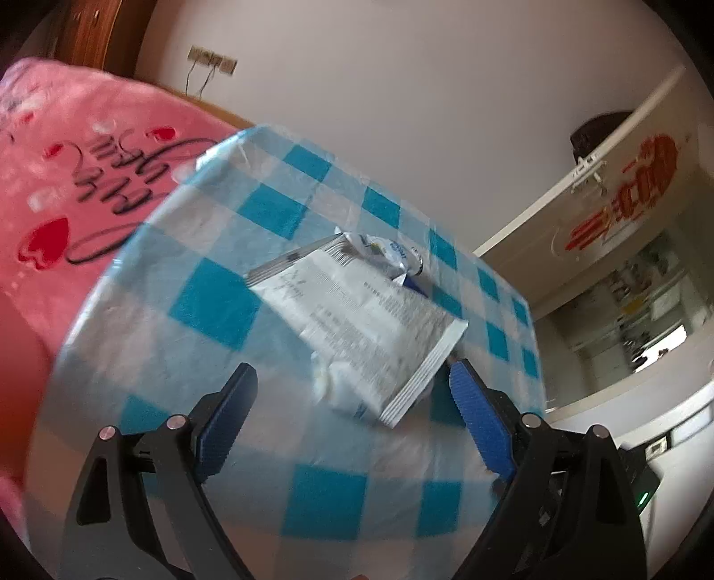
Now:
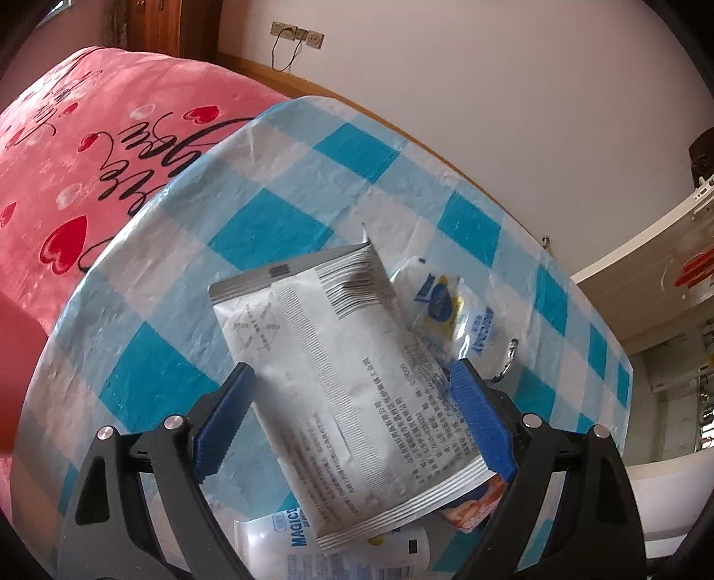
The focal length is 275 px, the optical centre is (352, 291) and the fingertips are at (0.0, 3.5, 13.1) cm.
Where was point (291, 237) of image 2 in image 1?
[285, 209]
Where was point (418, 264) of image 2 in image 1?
[357, 228]
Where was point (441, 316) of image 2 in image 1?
[375, 252]
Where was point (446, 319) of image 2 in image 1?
[378, 253]
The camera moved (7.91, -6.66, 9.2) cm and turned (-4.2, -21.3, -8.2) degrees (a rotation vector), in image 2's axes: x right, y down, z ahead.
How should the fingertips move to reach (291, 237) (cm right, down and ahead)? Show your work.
Same point in image 1: (285, 209)
Lens distortion: small
Without the rotation = (285, 209) rotated by (4.2, 21.3, 8.2) degrees = (402, 186)
Shift in x = 402 - 291 = 111 px
Pixels from centre = 402 - 352 = 50 px
Depth = (focal length * move right - pixels from centre * move ahead) / shift = (275 * 7.91 - 50 * 9.2) / 111 = (2175.25 - 460) / 111 = 1715.25 / 111 = 15.5 cm
Right of the camera: about -3.6 cm
Down from the camera: about -3.1 cm
Offset = (right, down, depth) - fingertips = (-3.6, -3.1, 15.5) - (0.0, 3.5, 13.1) = (-3.6, -6.6, 2.4) cm
Between the fingers? no
